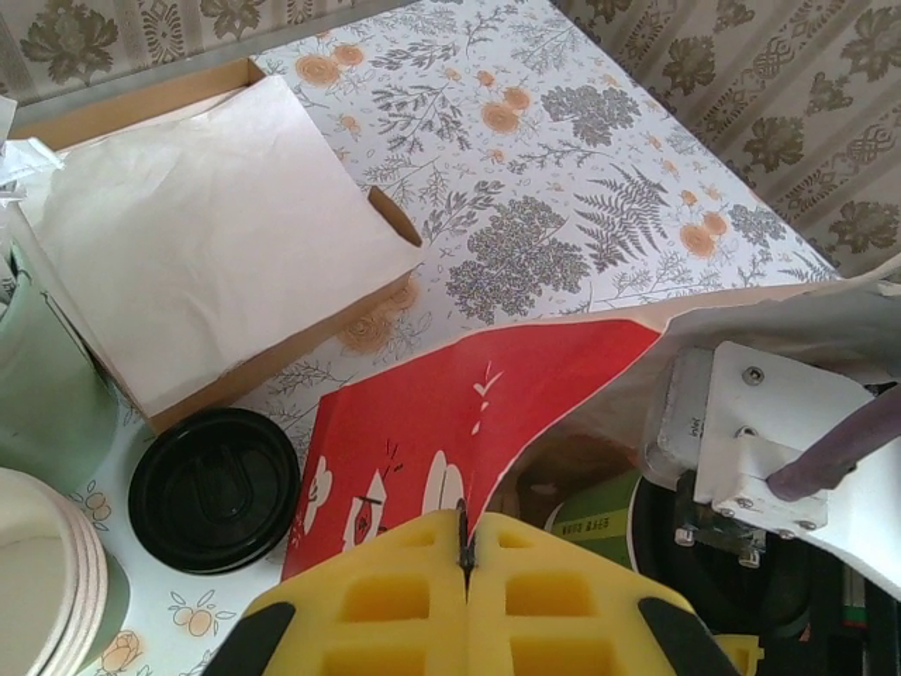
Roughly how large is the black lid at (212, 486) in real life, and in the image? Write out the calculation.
Actual size ~ 8.8 cm
Opposite edges: (180, 423), (250, 561)
Apparent size = sqrt((250 - 180)**2 + (561 - 423)**2) = 155 px
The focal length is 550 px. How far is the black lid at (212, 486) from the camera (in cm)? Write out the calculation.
Distance = focal length * actual size / apparent size = 550 * 8.8 / 155 = 31.2 cm
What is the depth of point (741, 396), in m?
0.157
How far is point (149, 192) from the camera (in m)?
0.359
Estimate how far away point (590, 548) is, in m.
0.256
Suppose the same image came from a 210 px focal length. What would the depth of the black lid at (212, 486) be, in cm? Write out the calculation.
Distance = focal length * actual size / apparent size = 210 * 8.8 / 155 = 11.9 cm
